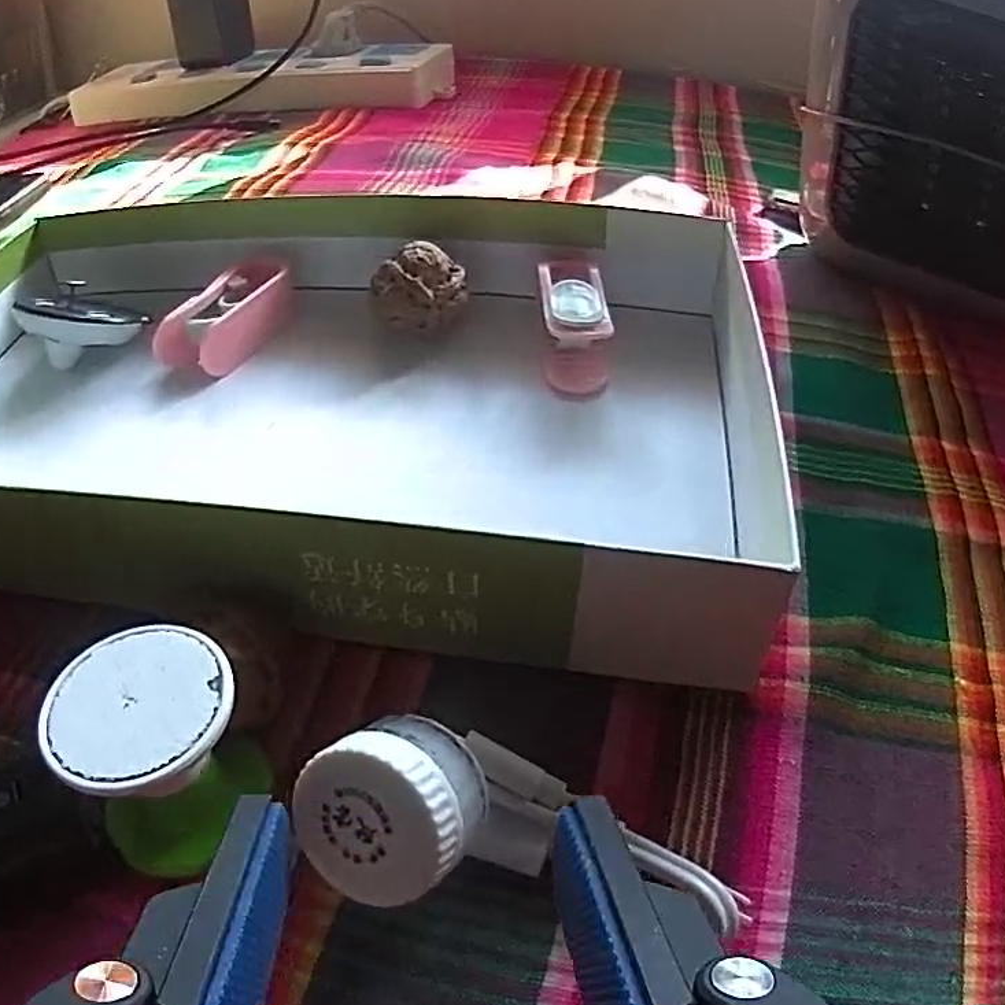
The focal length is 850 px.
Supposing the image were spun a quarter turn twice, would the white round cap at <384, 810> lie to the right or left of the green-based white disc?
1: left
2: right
1
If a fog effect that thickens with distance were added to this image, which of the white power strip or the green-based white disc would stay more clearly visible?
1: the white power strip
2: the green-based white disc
2
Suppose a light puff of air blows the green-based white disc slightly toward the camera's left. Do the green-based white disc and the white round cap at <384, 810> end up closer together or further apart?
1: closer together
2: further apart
2
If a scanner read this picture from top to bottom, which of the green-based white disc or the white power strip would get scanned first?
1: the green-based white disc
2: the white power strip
2
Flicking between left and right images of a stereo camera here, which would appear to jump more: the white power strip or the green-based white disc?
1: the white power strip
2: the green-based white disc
2
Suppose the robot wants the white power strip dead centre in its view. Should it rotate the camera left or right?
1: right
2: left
2
